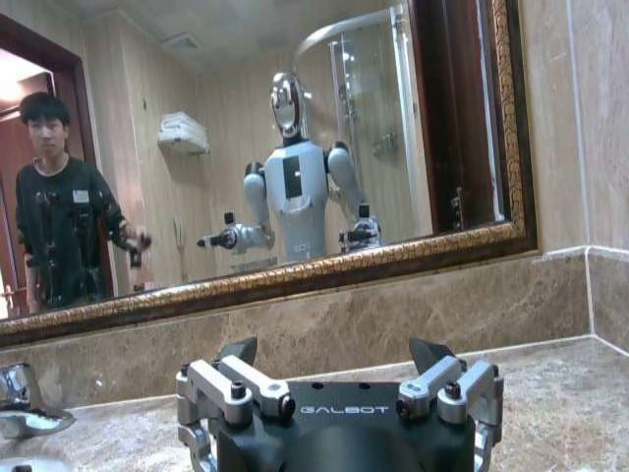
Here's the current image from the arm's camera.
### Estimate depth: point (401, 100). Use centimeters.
Point (401, 100) sits 218.4 centimeters from the camera.

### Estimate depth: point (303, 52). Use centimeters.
Point (303, 52) sits 251.7 centimeters from the camera.

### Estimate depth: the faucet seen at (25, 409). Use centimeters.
The faucet seen at (25, 409) sits 64.5 centimeters from the camera.

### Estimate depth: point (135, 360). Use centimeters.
Point (135, 360) sits 71.0 centimeters from the camera.

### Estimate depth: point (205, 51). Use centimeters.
Point (205, 51) sits 292.2 centimeters from the camera.

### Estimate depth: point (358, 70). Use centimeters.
Point (358, 70) sits 238.3 centimeters from the camera.

